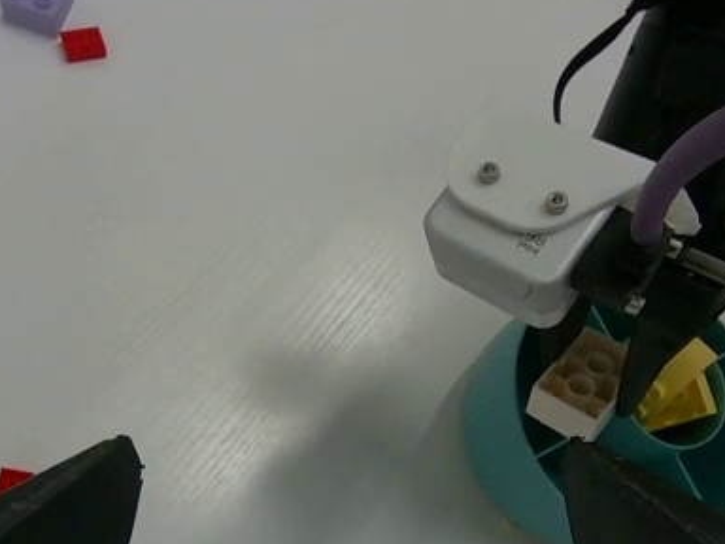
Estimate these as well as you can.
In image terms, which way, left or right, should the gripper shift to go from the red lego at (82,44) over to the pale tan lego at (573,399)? right
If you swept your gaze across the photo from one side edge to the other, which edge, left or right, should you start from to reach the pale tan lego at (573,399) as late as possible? left
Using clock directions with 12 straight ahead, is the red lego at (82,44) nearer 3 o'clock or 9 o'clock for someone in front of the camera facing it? 3 o'clock
